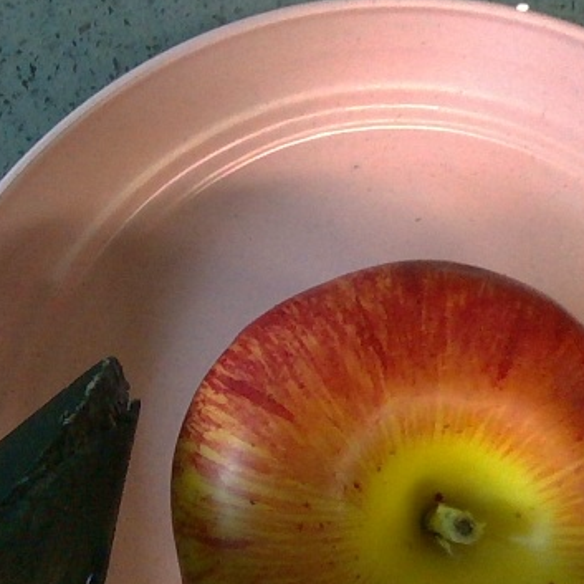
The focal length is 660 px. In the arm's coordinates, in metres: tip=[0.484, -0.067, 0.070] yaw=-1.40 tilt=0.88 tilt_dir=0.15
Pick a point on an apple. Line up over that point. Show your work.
Apple: pixel (429, 449)
Spot straight below the gripper: (391, 366)
Gap right in the image ≈ 0.003 m
Gap up in the image ≈ -0.013 m
Image right, in the arm's axes = (cos(yaw), sin(yaw)) = (cos(-1.40), sin(-1.40)) = (0.170, -0.985)
Image up, in the arm's axes = (-sin(yaw), cos(yaw)) = (0.985, 0.170)
Move = gap right * image right + gap up * image up = 0.003 * (0.170, -0.985) + (-0.013) * (0.985, 0.170) = (-0.012, -0.005) m
Goal = tip + move = (0.484, -0.067) + (-0.012, -0.005) = (0.472, -0.072) m
Distance to move = sqrt((-0.012)^2 + (-0.005)^2) = 0.013 m
Lined up before moving (within 0.02 m)? 0.013 < 0.02, so yes
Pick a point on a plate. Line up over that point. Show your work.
Plate: pixel (351, 45)
Spot straight below the gripper: (391, 366)
Gap right in the image ≈ -0.005 m
Gap up in the image ≈ 0.077 m
Image right, in the arm's axes = (cos(yaw), sin(yaw)) = (cos(-1.40), sin(-1.40)) = (0.170, -0.985)
Image up, in the arm's axes = (-sin(yaw), cos(yaw)) = (0.985, 0.170)
Move = gap right * image right + gap up * image up = -0.005 * (0.170, -0.985) + 0.077 * (0.985, 0.170) = (0.075, 0.018) m
Goal = tip + move = (0.484, -0.067) + (0.075, 0.018) = (0.559, -0.049) m
Distance to move = sqrt(0.075^2 + 0.018^2) = 0.077 m
Lined up before moving (within 0.02 m)? 0.077 >= 0.02, so no
